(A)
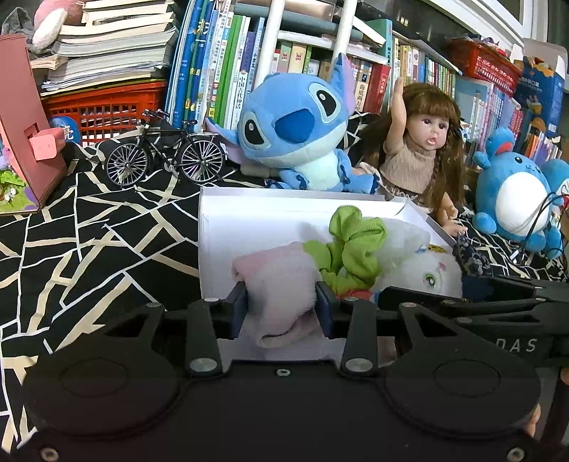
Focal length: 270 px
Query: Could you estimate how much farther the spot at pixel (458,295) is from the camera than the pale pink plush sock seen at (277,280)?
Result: Around 4 centimetres deeper.
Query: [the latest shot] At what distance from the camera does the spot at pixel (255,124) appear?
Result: Estimated at 31 centimetres.
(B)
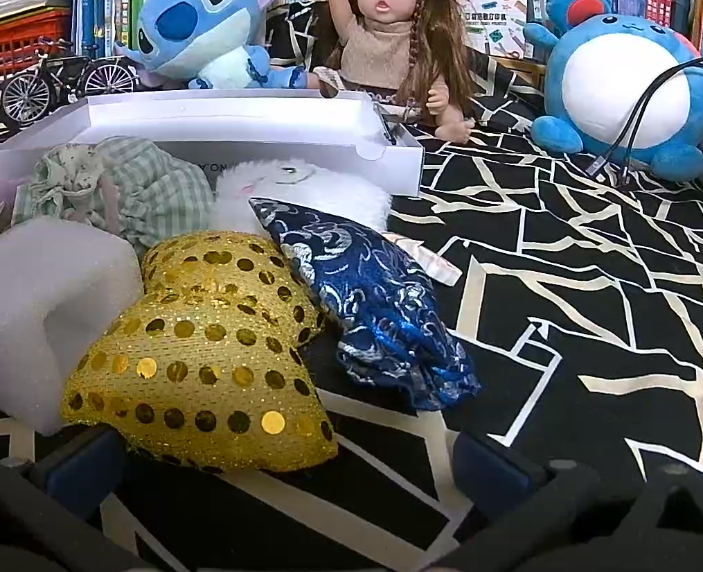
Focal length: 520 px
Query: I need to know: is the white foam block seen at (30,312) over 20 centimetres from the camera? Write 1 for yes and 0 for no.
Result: 0
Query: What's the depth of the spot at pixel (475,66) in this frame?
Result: It's roughly 62 centimetres from the lens.
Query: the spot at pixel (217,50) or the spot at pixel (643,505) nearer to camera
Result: The closer one is the spot at pixel (643,505).
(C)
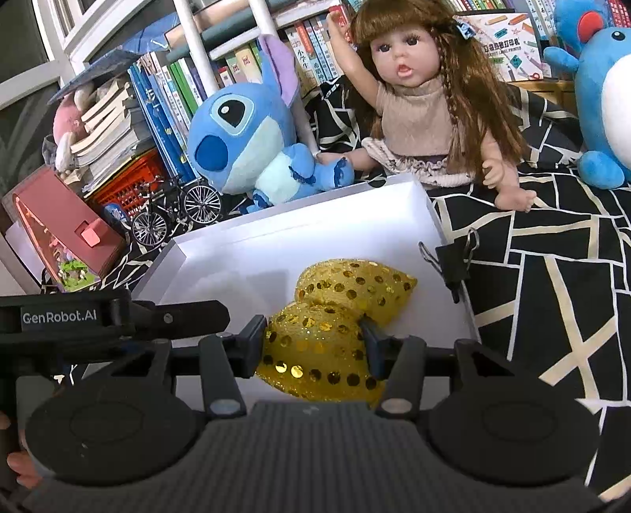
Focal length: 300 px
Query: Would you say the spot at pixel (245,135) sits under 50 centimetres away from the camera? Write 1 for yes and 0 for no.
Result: 1
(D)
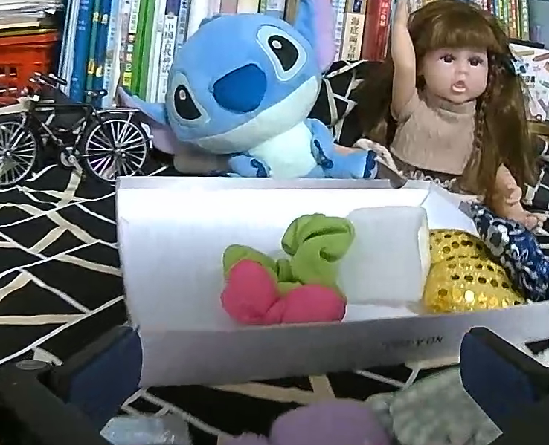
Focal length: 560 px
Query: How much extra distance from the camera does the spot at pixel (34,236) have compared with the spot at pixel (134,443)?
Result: I'd say 20 centimetres.
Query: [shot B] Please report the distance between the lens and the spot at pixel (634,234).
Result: Roughly 35 centimetres.
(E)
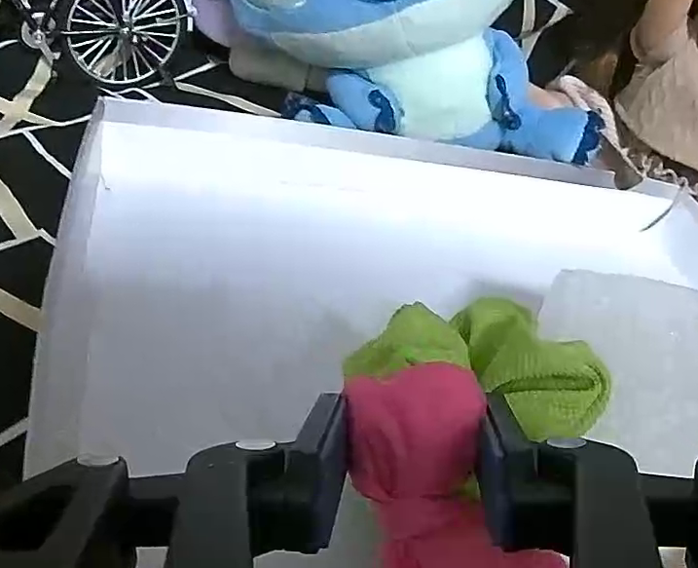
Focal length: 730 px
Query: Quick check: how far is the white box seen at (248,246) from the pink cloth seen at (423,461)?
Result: ~16 centimetres
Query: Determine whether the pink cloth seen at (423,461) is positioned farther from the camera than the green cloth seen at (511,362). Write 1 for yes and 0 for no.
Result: 0
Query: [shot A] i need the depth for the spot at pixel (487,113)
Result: The camera is 46 centimetres from the spot at pixel (487,113).
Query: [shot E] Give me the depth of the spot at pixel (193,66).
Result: The depth is 41 centimetres.
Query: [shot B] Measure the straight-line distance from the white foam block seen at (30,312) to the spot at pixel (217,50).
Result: Estimated: 47 centimetres.
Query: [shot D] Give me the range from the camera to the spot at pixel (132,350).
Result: 13 centimetres.
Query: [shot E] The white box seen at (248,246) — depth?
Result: I'd say 28 centimetres.
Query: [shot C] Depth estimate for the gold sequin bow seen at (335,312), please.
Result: Depth: 15 centimetres.
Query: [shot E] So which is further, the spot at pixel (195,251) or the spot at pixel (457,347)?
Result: The spot at pixel (195,251) is farther.
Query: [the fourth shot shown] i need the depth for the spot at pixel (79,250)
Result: About 40 centimetres.
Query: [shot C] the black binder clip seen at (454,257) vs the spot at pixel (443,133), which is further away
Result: The spot at pixel (443,133), I'd say.
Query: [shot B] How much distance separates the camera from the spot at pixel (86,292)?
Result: Estimated at 14 centimetres.
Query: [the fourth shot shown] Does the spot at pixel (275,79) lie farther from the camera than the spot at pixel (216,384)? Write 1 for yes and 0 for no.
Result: 1
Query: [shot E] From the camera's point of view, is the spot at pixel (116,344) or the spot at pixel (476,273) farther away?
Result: The spot at pixel (476,273), it's more distant.
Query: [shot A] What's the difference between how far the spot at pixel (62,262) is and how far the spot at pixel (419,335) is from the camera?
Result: 12 centimetres, approximately.
